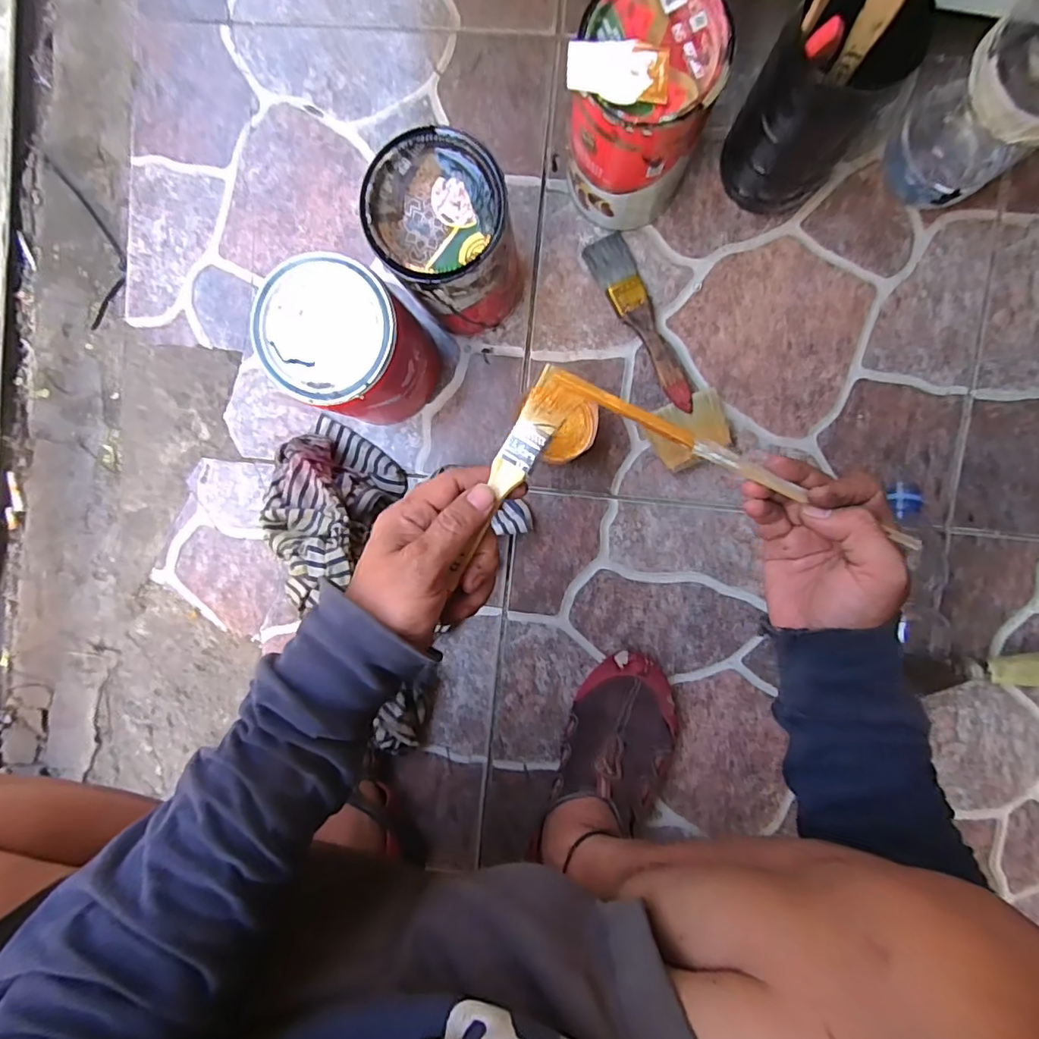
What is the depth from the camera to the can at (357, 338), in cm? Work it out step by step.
Edge pixels: (251, 345), (437, 346)
Real span across the view ≈ 15.4 cm
Span in pixels = sqrt((437 - 251)^2 + (346 - 345)^2) = 186 px
Focal length ≈ 520 px
Distance from the camera = focal length * real span / span in pixels = 520 * 15.4 / 186 = 43.1 cm
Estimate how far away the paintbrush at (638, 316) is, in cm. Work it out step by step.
Edge pixels: (598, 238), (686, 412)
Real span across the view ≈ 17.2 cm
Span in pixels = sqrt((686 - 598)^2 + (412 - 238)^2) = 195 px
Distance from the camera = focal length * real span / span in pixels = 520 * 17.2 / 195 = 45.9 cm
